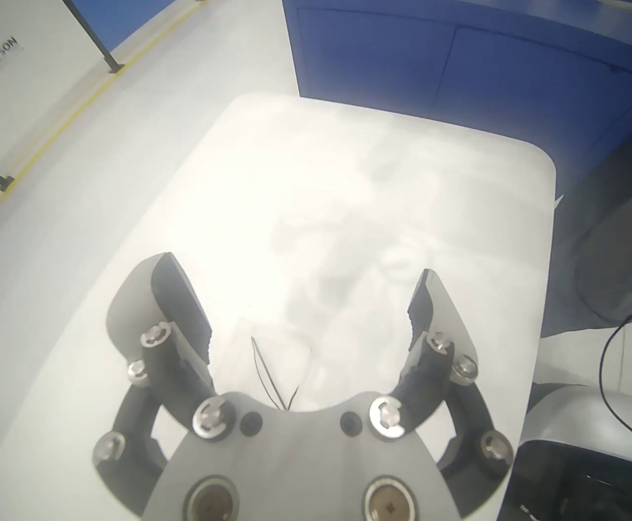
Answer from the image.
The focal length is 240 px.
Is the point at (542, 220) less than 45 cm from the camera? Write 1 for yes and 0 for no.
1
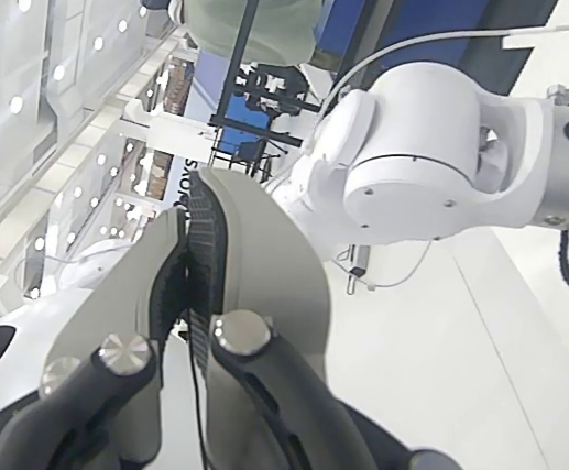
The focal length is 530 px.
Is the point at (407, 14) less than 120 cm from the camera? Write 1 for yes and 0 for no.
0
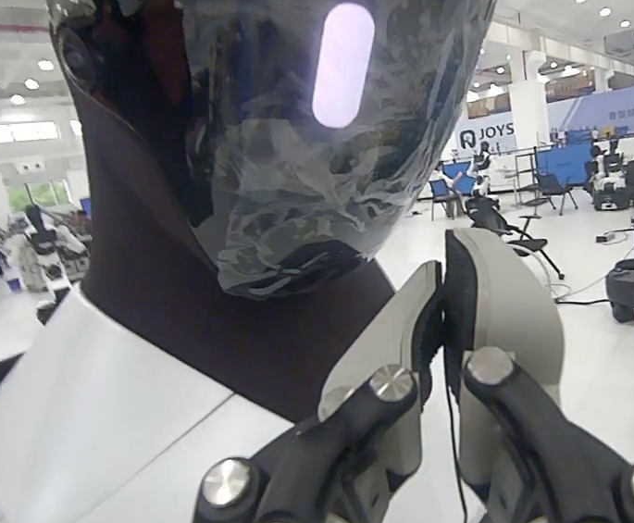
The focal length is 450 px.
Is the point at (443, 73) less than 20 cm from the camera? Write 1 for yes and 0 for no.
1
